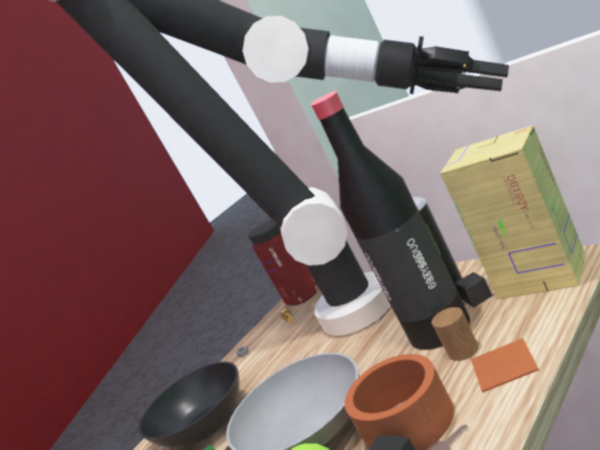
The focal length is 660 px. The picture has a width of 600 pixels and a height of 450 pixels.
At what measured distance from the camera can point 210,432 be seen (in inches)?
31.19

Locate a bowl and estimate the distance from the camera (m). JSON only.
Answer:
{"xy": [192, 406], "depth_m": 0.884}

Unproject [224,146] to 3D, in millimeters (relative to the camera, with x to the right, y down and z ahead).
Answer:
(-91, -95, 807)

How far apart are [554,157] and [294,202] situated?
47.6 cm

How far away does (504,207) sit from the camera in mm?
706

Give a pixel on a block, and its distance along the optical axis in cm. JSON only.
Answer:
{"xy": [473, 289], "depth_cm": 77.3}

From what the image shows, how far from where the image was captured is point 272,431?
2.441 feet

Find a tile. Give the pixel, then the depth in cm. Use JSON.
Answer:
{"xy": [503, 365], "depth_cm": 65.0}

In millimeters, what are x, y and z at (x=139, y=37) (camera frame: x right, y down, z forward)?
(-184, -214, 768)

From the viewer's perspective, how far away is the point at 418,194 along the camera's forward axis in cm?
125.2

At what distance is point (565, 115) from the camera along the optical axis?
1.006m

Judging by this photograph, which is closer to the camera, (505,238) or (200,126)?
(505,238)

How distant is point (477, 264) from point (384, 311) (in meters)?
0.137

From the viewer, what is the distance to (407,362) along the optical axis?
66.0 cm

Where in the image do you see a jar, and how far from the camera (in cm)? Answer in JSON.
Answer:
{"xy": [282, 264], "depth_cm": 101.5}

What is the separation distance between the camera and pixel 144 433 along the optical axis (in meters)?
0.818

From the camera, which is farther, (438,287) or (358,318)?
(358,318)

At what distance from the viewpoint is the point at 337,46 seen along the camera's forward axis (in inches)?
33.28

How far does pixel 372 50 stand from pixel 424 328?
0.356 metres

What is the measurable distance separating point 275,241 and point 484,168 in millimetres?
397

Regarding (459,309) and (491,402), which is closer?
(491,402)
